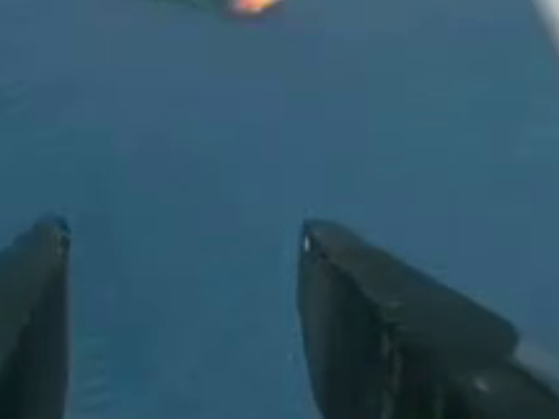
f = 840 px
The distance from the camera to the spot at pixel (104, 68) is 27.9 centimetres.
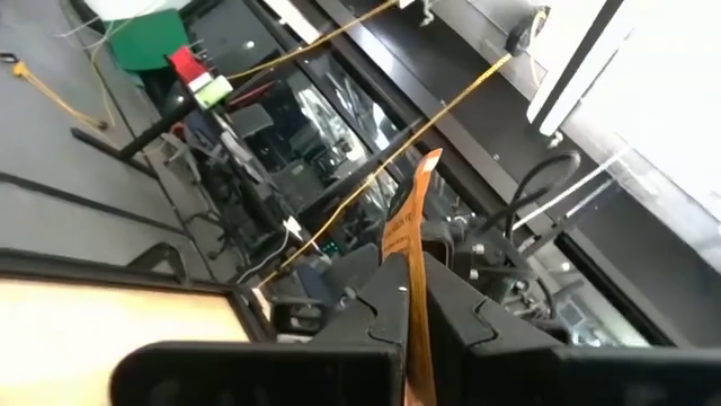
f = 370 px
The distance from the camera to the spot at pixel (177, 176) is 320.8 centimetres.
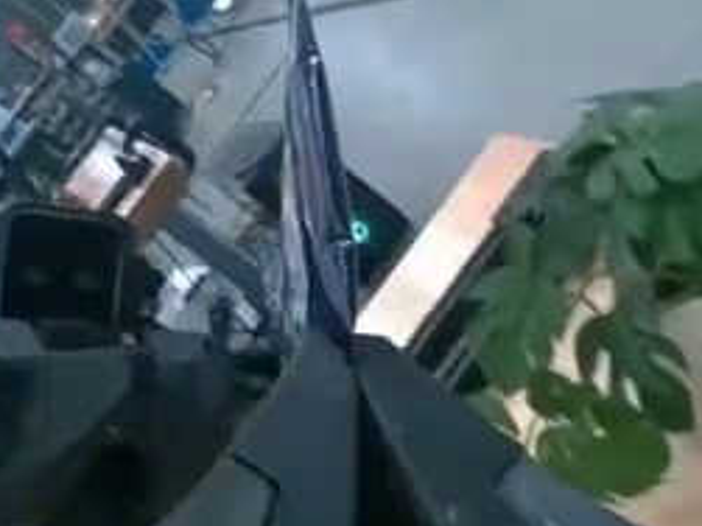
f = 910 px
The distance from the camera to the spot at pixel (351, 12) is 456.9 centimetres.
